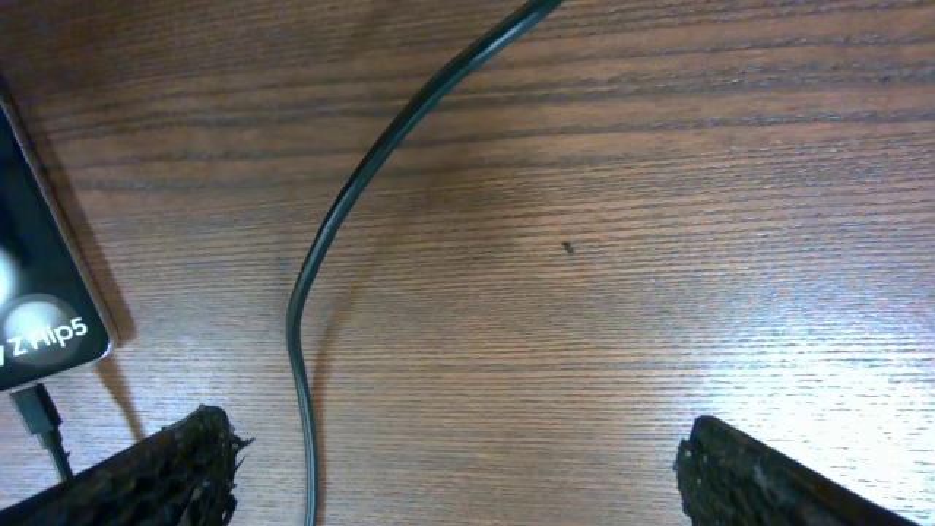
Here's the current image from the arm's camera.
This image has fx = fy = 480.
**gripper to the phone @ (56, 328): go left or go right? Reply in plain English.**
The phone @ (56, 328) lies to the gripper's left.

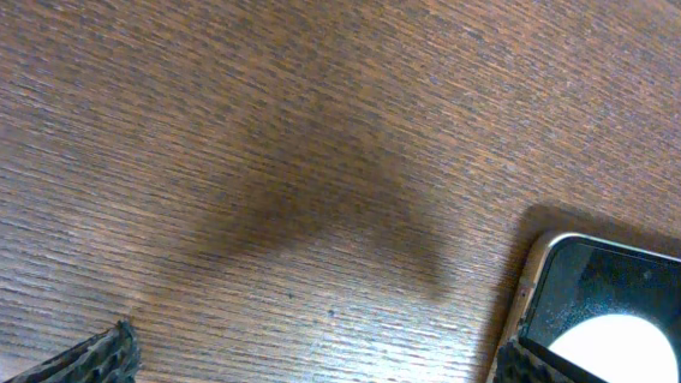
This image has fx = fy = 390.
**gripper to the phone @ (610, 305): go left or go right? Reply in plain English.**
The phone @ (610, 305) lies to the gripper's right.

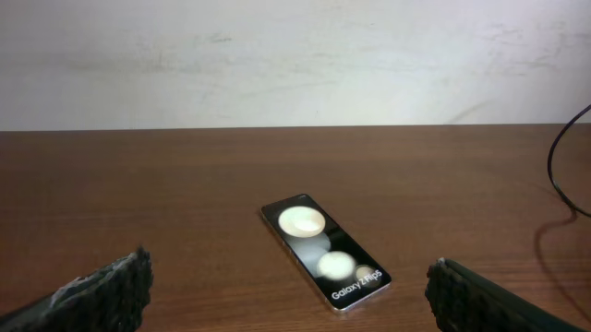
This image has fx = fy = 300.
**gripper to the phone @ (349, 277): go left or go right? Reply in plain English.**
The phone @ (349, 277) lies to the gripper's right.

